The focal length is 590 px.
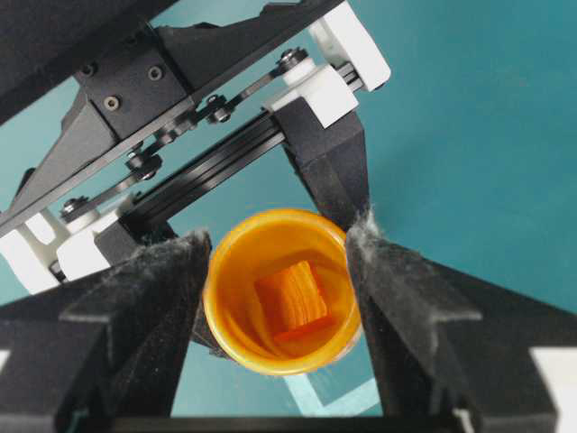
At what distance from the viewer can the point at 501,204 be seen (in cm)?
31.5

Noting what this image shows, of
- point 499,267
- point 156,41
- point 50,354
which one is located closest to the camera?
point 50,354

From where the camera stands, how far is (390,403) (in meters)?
0.119

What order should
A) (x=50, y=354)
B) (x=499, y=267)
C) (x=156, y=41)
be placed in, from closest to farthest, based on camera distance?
(x=50, y=354) → (x=156, y=41) → (x=499, y=267)

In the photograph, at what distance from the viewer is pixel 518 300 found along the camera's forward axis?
0.100 m

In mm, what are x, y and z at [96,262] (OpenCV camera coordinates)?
(-62, 12, 192)

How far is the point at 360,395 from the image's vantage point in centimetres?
29.9

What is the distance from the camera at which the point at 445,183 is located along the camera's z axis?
12.75 inches

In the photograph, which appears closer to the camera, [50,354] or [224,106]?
[50,354]

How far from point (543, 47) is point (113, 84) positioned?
27.3 centimetres

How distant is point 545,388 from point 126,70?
129mm

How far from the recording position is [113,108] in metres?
0.160

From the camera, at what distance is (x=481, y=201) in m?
0.317

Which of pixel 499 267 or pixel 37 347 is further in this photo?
pixel 499 267

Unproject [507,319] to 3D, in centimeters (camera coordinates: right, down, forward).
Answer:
(3.5, 1.5, 9.1)

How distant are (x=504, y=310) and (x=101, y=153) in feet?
0.396

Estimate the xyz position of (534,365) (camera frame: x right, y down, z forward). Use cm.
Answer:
(3.3, 1.9, 7.8)

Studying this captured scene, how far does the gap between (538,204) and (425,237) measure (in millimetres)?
62

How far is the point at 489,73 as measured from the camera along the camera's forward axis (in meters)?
0.339

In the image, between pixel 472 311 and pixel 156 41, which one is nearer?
pixel 472 311

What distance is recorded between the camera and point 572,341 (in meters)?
0.082

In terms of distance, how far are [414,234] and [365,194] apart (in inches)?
5.39

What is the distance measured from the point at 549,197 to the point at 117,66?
24.3cm
